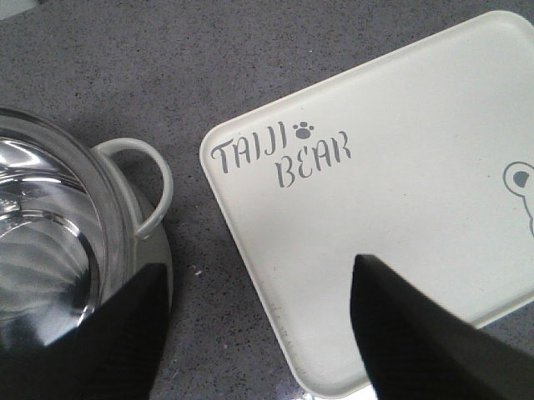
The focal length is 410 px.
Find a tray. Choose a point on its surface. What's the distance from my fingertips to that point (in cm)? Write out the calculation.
Where the fingertips would meet: pixel (256, 284), depth ≈ 12.0 cm
Tray: pixel (397, 160), depth ≈ 39.8 cm
Ahead = object depth - fingertip depth = 39.8 - 12.0 = 27.8 cm
Right of the fingertips ≈ 13.6 cm
Down from the fingertips ≈ -5.1 cm
Distance = sqrt(ahead^2 + right^2 + down^2) = sqrt(27.8^2 + 13.6^2 + (-5.1)^2) = 31.4 cm
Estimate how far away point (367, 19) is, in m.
0.456
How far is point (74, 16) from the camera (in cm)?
46.9
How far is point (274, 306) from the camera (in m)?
0.357
